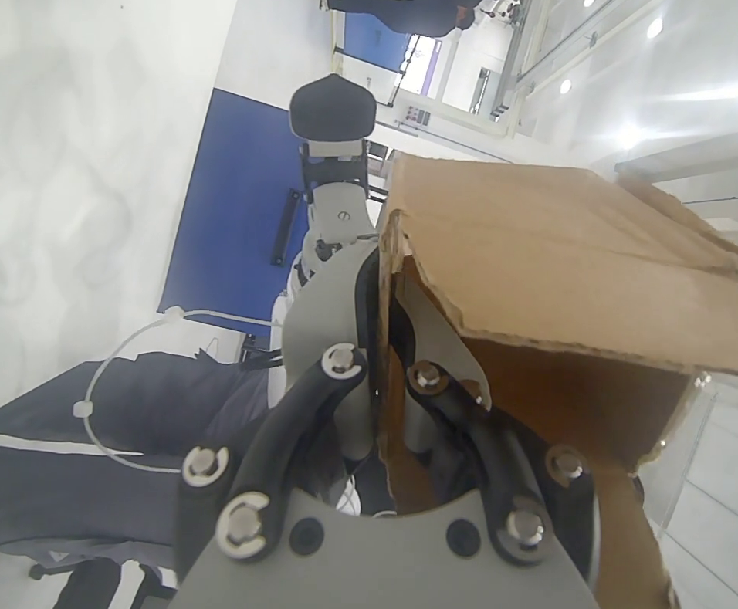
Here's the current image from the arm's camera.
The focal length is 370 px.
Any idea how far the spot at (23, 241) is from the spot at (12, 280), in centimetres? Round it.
3 centimetres
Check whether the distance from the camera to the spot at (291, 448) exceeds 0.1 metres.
no
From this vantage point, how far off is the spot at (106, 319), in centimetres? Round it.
43 centimetres
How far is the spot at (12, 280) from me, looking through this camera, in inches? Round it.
11 inches
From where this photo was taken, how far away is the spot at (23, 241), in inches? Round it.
11 inches
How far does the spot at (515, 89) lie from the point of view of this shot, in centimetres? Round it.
592 centimetres
